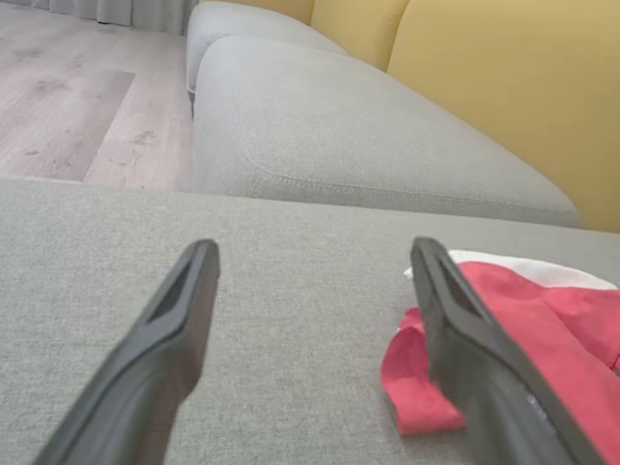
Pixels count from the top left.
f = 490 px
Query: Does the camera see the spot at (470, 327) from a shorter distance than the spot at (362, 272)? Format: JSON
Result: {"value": true}
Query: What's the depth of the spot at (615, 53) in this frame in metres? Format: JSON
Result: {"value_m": 0.763}
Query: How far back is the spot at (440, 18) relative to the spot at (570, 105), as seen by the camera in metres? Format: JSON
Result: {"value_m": 0.483}
